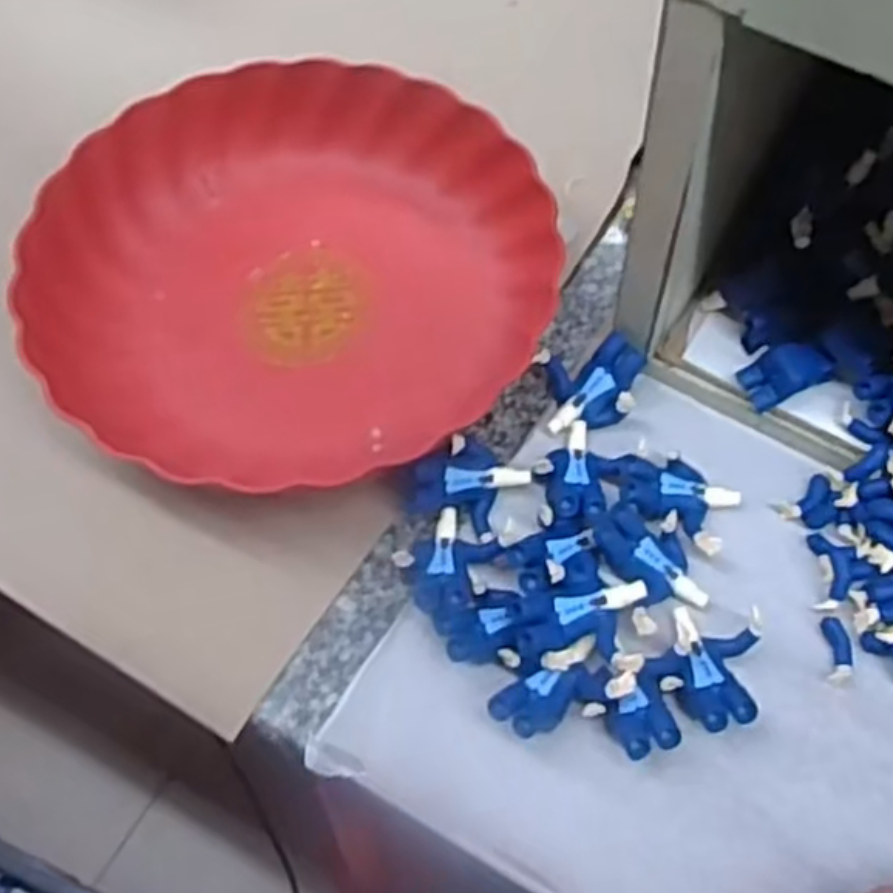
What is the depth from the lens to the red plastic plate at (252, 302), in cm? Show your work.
Edge pixels: (8, 281), (562, 281)
Real size across the view ≈ 27.0 cm
Apparent size = 562 − 8 = 554 px
Focal length ≈ 1010 px
Distance from the camera = focal length × real size ÷ apparent size = 1010 × 27.0 ÷ 554 = 49.2 cm
